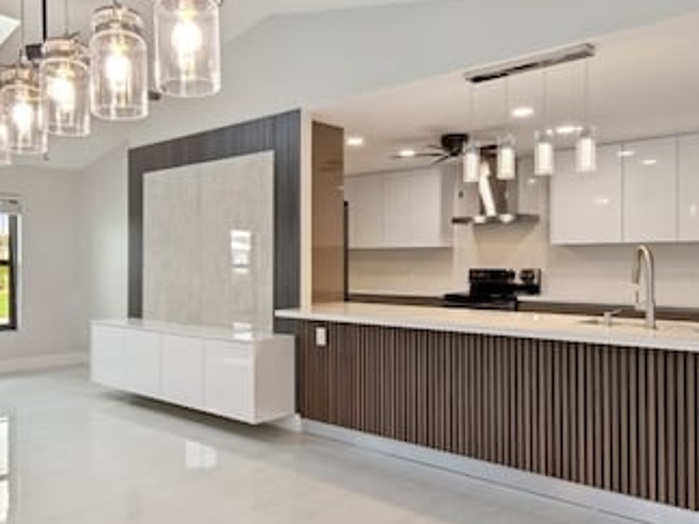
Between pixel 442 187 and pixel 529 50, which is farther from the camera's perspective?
pixel 442 187

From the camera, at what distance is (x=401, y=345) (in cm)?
432

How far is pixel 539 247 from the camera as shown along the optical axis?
264 inches

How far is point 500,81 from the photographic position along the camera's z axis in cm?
422

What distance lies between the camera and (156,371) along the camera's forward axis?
5.20 m

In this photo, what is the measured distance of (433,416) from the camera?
415 cm

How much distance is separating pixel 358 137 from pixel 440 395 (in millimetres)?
2682

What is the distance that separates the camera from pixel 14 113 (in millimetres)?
2638

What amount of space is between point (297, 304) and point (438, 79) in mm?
1992

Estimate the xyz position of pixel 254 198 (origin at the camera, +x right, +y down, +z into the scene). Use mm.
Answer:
(-846, -555, 5113)

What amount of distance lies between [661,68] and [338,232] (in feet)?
8.17

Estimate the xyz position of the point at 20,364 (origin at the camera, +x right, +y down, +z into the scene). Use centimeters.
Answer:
(-413, 129, 697)

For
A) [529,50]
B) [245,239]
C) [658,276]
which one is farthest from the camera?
[658,276]

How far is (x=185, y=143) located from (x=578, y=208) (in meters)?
3.81

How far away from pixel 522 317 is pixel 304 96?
2.29m

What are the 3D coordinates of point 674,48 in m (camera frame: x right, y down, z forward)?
(1.73, -1.18, 3.67)

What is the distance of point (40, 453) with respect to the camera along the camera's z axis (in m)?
3.98

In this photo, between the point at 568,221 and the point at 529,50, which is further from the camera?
the point at 568,221

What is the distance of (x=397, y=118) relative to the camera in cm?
511

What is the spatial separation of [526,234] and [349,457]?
136 inches

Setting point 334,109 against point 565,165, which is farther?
point 565,165

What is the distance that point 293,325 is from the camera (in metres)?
4.92

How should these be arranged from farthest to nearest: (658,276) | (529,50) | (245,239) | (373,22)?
1. (658,276)
2. (245,239)
3. (373,22)
4. (529,50)
